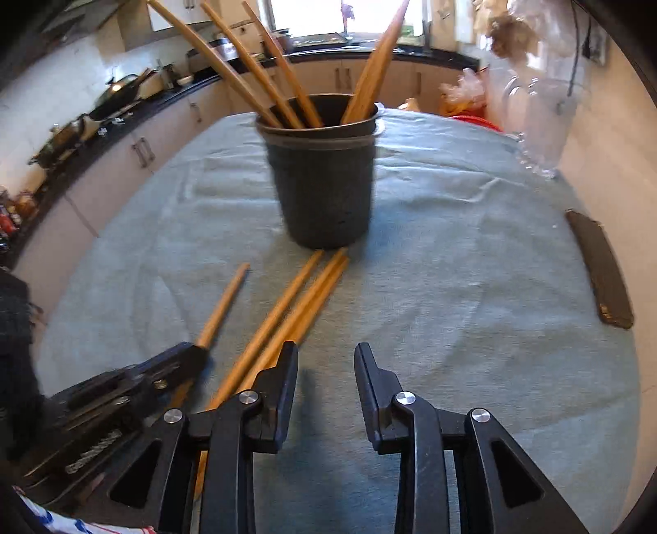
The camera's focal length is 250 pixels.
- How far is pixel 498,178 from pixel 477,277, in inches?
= 7.0
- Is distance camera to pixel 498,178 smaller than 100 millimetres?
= no
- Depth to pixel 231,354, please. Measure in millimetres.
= 152
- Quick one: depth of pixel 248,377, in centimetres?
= 14.2
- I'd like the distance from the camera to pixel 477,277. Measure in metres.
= 0.168
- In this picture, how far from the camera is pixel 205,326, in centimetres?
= 16.4
